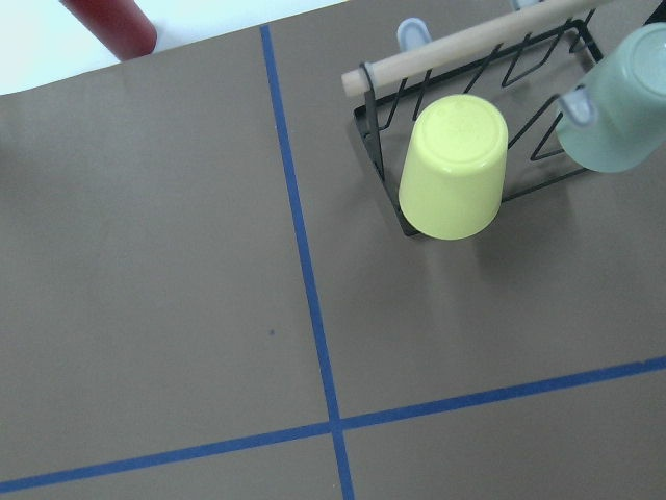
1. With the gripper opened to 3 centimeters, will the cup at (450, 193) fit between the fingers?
no
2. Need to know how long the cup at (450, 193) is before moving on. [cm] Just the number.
10.4
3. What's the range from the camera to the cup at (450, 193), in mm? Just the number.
317
